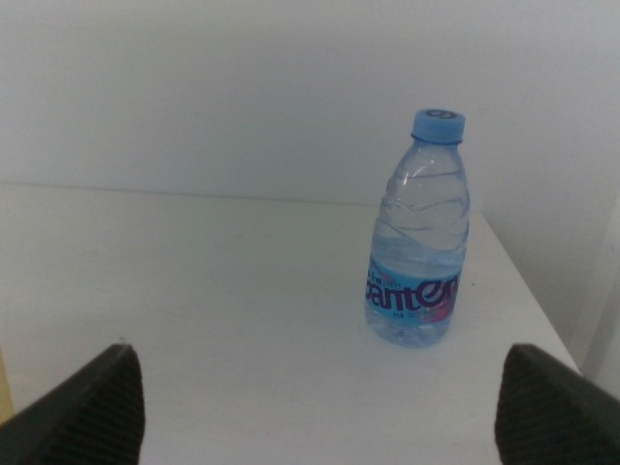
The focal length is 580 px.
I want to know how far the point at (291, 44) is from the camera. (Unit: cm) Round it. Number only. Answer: 56
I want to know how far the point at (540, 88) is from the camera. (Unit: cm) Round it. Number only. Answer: 58
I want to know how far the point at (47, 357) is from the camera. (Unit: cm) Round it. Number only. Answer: 37
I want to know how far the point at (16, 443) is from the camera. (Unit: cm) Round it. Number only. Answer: 8
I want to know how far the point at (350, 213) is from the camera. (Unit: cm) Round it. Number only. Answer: 62
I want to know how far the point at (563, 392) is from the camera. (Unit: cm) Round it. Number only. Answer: 10
